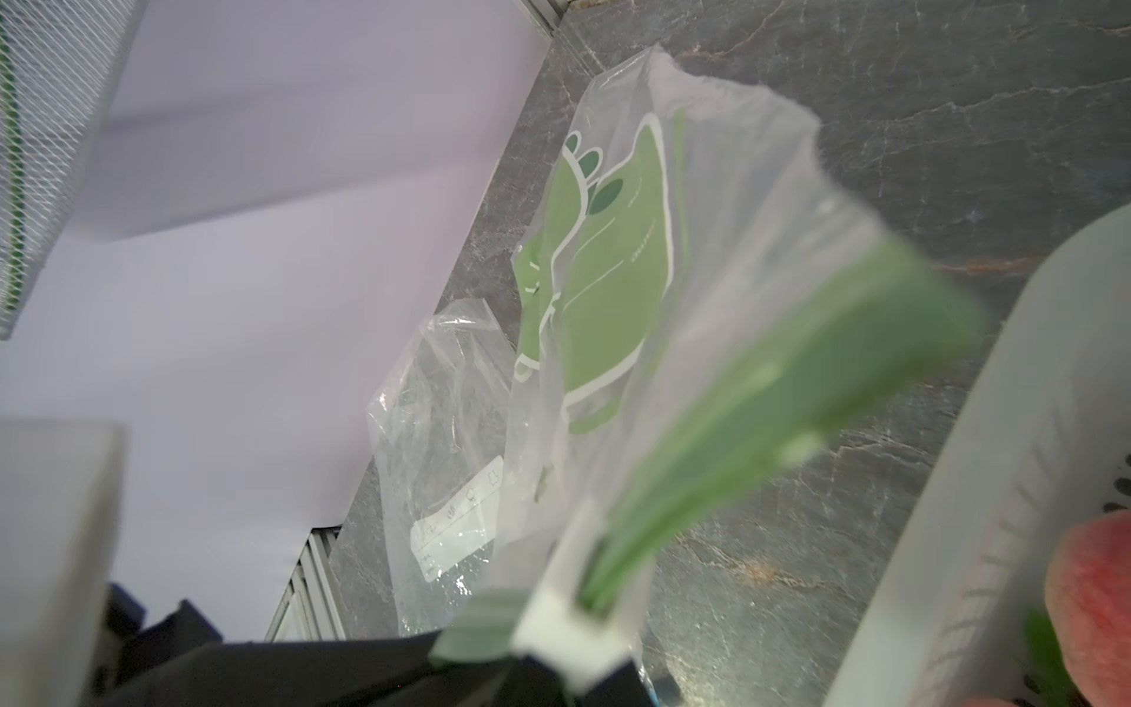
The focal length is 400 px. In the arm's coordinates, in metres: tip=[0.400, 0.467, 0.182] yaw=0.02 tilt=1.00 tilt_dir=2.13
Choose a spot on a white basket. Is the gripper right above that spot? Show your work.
White basket: pixel (1031, 467)
Spot straight below the gripper: (758, 529)
Error right in the picture ~ 0.092 m
Error up in the picture ~ 0.023 m
Picture right, in the arm's axes = (cos(yaw), sin(yaw)) = (cos(0.02), sin(0.02)) = (1.000, 0.020)
Picture up, in the arm's axes = (-sin(yaw), cos(yaw)) = (-0.020, 1.000)
Move = error right * picture right + error up * picture up = 0.092 * (1.000, 0.020) + 0.023 * (-0.020, 1.000) = (0.092, 0.025) m
New position = tip + move = (0.400, 0.467) + (0.092, 0.025) = (0.492, 0.492) m
Distance to move = sqrt(0.092**2 + 0.025**2) = 0.095 m
Lined up (within 0.02 m)? 0.095 >= 0.02, so no
